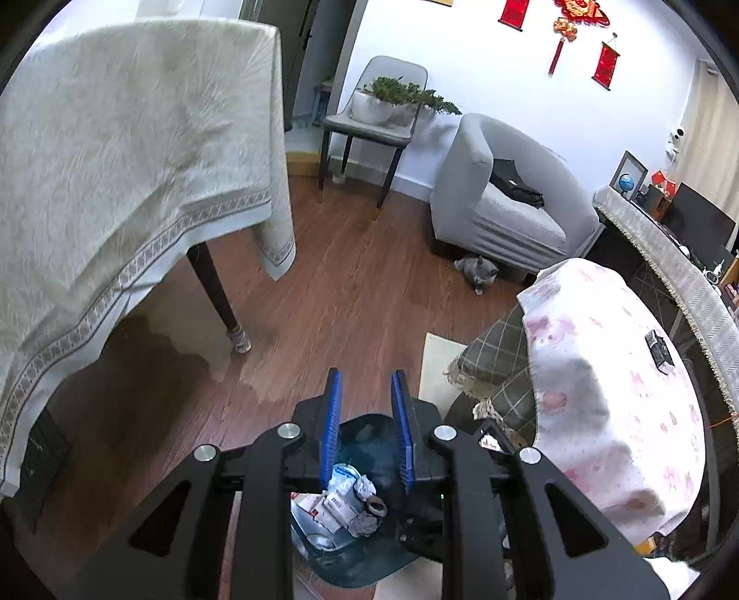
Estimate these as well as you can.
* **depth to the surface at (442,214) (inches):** 44.7
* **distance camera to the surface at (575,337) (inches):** 9.8
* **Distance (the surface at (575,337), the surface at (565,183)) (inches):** 50.6
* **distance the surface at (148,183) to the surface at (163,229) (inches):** 2.4
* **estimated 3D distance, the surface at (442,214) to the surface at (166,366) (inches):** 45.2
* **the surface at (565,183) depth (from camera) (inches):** 41.8
